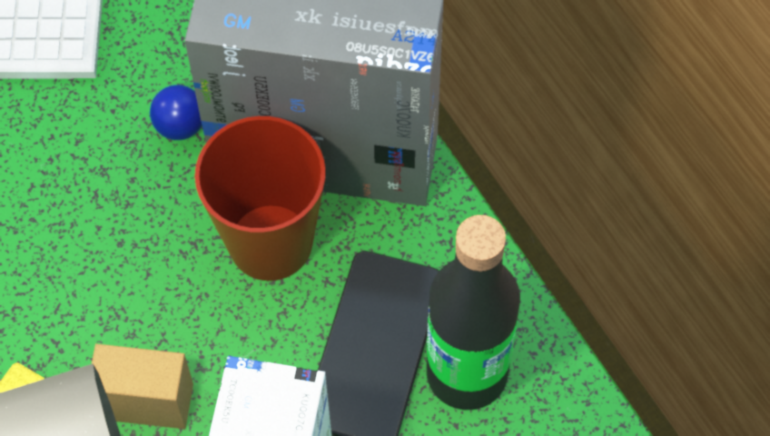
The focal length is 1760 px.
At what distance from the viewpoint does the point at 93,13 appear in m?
1.402

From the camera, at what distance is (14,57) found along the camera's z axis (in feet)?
4.533

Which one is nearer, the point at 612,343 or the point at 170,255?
the point at 170,255

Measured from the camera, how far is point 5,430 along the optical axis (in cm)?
68.2

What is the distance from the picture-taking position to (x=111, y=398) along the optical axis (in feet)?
4.010

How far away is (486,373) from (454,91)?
1204 mm

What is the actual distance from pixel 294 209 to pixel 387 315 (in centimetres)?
11.1

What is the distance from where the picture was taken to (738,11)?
153.4 centimetres

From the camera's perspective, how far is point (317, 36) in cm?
117.3

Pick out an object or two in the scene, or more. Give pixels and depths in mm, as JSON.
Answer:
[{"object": "box", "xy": [329, 83], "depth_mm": 1194}, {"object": "ball", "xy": [175, 113], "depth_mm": 1333}]

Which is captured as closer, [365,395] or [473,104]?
[365,395]

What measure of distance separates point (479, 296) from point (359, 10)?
214 mm

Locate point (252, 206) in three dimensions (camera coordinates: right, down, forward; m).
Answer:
(-0.100, -0.009, 1.333)

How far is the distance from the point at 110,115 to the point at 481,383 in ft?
1.233

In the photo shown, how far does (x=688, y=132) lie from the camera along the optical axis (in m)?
1.756

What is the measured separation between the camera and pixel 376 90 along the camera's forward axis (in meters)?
1.193

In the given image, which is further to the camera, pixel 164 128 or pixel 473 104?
pixel 473 104

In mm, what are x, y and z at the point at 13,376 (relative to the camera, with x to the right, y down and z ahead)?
(-265, 113, 1255)
